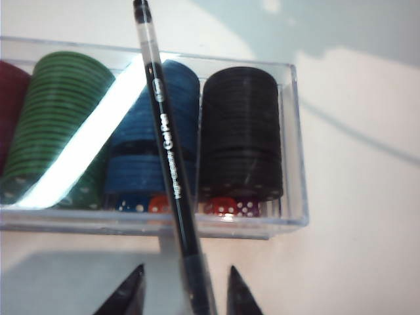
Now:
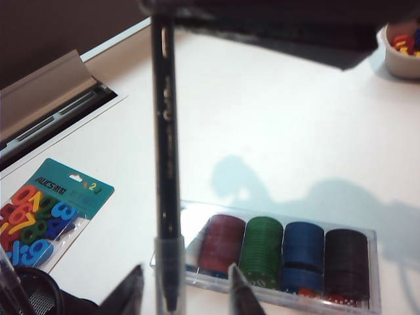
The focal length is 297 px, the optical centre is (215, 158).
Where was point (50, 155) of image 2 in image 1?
out of view
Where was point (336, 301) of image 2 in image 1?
[221, 210]
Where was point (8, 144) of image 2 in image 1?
out of view
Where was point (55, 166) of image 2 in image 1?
out of view
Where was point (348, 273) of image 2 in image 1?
[243, 152]
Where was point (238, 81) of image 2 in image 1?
out of view
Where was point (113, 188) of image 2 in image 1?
out of view
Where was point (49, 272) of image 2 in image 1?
out of view
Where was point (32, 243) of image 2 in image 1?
out of view
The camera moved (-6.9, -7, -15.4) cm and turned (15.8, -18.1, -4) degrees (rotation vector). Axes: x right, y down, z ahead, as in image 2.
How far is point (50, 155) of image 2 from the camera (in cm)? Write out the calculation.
Same point in image 1: out of view, so can't triangulate
Depth ≈ 44.8 cm
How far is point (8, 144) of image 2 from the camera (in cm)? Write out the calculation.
Same point in image 1: out of view, so can't triangulate
Depth ≈ 47.5 cm
